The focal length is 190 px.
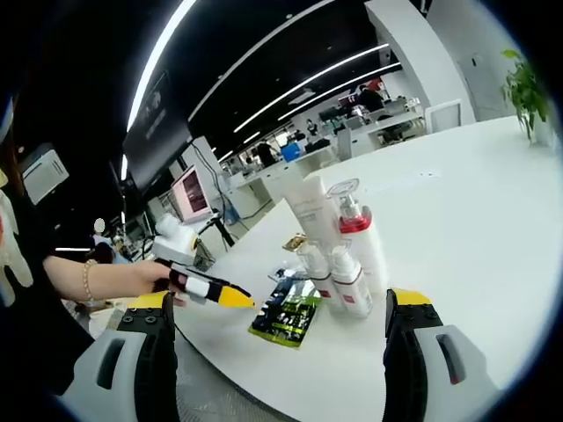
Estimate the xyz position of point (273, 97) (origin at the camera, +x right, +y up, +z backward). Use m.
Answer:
(-0.158, 3.093, -4.342)

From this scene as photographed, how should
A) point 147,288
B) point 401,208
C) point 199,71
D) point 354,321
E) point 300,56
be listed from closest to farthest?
point 354,321 < point 147,288 < point 401,208 < point 199,71 < point 300,56

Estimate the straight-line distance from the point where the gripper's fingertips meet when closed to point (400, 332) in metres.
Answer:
0.084

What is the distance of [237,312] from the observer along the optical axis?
339 mm

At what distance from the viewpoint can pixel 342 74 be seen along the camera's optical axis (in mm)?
4394

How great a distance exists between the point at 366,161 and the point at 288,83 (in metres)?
4.290

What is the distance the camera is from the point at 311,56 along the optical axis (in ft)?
9.629

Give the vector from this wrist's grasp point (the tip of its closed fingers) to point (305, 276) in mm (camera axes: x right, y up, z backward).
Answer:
(41, -71, -217)

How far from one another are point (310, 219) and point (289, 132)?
5.786 m

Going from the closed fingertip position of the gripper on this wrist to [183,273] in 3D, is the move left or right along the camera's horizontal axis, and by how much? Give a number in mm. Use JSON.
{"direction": "left", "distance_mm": 153}

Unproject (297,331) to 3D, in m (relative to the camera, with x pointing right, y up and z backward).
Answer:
(0.028, -0.178, -0.232)

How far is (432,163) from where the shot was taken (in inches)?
17.53

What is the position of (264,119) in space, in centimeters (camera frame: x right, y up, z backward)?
(-45.2, 285.7, -523.4)

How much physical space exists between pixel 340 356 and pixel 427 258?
192mm

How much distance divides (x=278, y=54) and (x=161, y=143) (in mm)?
3356

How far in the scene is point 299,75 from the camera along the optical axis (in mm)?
3637

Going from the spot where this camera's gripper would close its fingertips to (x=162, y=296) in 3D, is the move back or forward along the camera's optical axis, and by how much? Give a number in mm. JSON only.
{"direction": "back", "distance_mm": 42}

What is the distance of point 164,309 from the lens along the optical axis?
2.97 inches

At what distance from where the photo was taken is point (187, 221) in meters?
0.924

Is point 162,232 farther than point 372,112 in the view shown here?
No

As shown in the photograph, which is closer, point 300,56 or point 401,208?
point 401,208

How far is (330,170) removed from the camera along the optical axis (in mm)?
1049

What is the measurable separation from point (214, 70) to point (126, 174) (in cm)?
283.8

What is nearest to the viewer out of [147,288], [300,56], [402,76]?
[147,288]

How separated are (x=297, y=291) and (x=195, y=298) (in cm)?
17.7

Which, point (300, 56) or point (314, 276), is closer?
point (314, 276)

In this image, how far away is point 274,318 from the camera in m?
0.278
